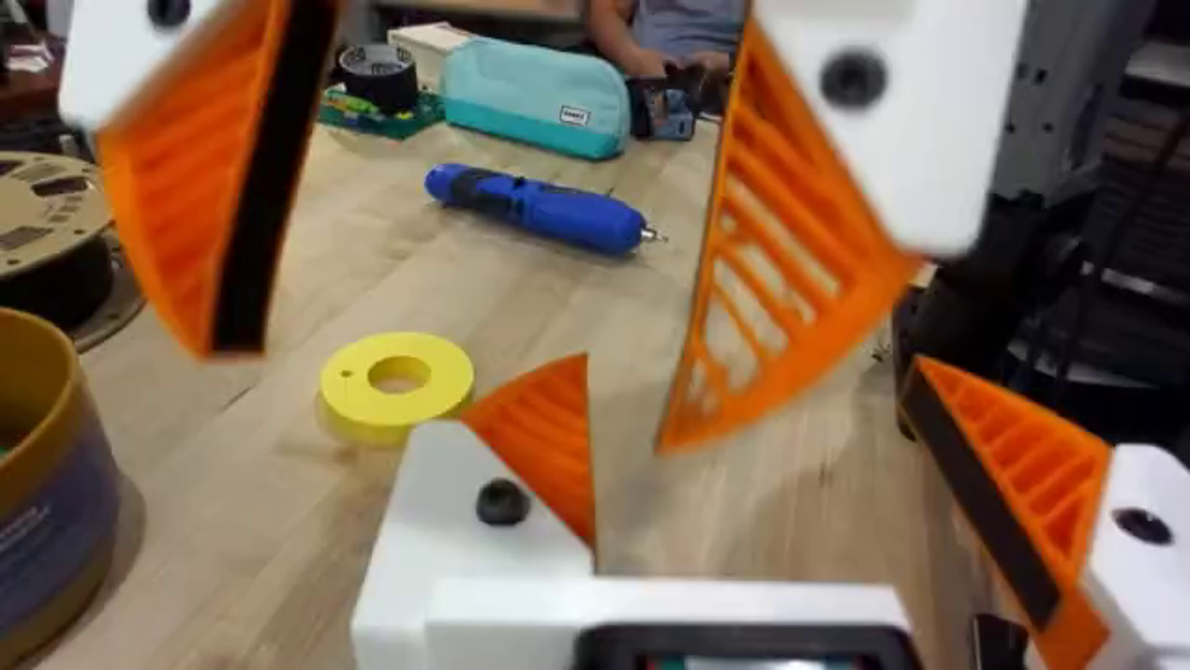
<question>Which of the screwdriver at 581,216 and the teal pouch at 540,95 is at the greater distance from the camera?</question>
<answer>teal pouch</answer>
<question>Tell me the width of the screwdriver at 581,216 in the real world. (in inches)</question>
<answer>1.7</answer>
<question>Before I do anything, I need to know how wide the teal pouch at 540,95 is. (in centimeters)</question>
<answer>10.3</answer>
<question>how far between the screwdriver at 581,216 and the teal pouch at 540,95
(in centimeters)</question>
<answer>25.9</answer>
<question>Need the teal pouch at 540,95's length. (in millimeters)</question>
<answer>229</answer>
